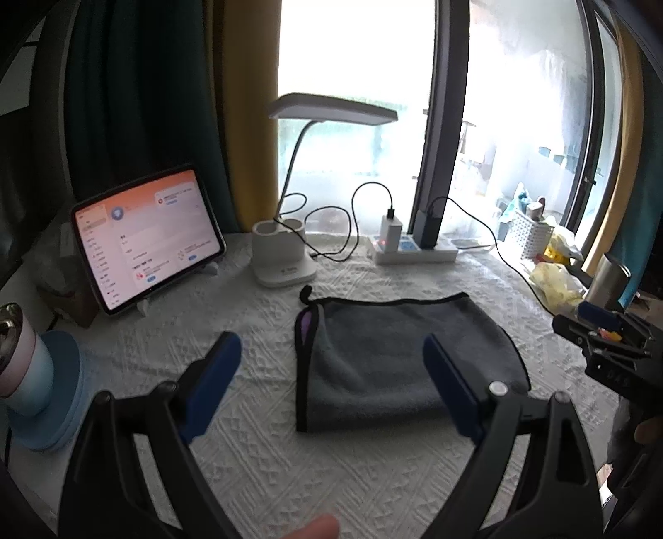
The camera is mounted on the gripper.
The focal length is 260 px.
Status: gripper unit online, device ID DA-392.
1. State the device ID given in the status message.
The device ID is DA-392.
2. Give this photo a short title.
Folded cloth on a windowside table
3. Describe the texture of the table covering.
Raised geometric pattern
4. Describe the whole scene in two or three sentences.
A folded grey cloth with dark edging lies on a covered table in front of a bright window, between the dark arms of a gripper. A lit tablet stands on the left, with a lamp and a power strip with plugged-in cables behind the cloth. Dark teal and yellow curtains hang beside the window, and a basket and plastic bags sit to the right.
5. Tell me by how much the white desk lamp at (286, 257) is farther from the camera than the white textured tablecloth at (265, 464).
around 24.3 centimeters
